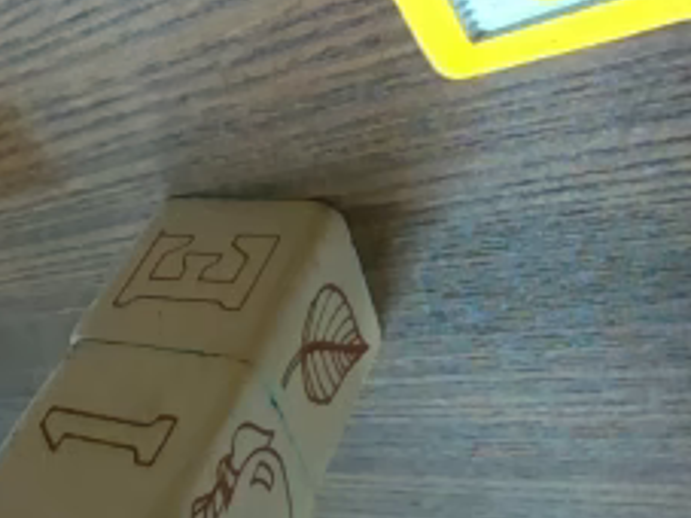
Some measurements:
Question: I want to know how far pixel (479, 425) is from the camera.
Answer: 16.6cm

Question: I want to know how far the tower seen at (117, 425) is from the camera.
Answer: 11.8cm

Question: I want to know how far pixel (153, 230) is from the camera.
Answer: 14.7cm

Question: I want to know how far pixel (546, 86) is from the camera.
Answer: 11.8cm

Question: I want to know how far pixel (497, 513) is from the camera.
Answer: 18.2cm

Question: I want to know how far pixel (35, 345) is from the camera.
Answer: 20.0cm

